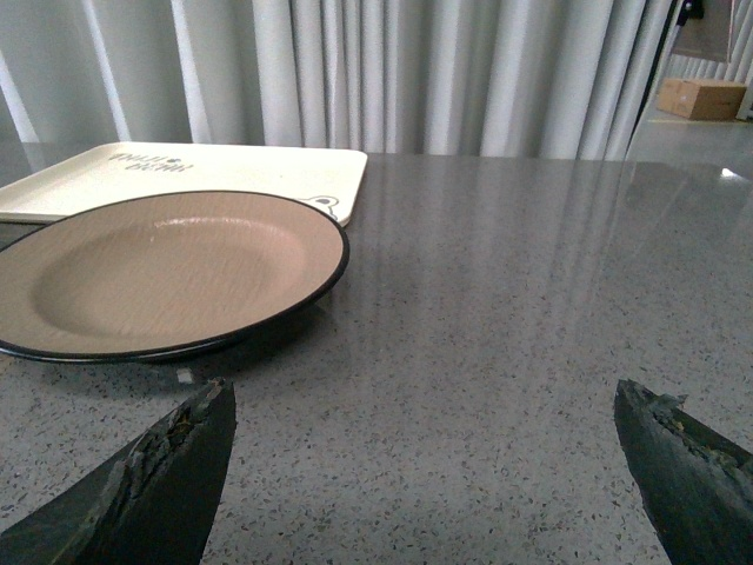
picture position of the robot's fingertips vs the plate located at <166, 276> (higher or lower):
lower
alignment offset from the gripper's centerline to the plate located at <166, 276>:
left by 16 centimetres, then down by 9 centimetres
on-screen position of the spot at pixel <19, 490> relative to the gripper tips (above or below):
below
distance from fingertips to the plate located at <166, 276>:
28 centimetres
